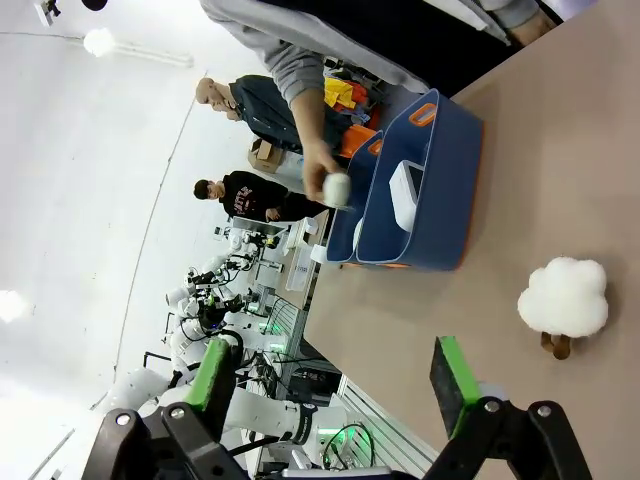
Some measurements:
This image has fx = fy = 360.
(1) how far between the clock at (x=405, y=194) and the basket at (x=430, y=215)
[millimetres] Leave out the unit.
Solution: 82
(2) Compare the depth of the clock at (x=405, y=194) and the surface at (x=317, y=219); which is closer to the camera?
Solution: clock at (x=405, y=194)
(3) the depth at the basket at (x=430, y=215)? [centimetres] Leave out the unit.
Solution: 47.0
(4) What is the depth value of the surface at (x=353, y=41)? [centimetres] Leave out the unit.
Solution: 61.1
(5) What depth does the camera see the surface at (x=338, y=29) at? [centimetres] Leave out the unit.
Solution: 60.1
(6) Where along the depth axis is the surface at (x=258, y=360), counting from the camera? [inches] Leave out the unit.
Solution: 90.1
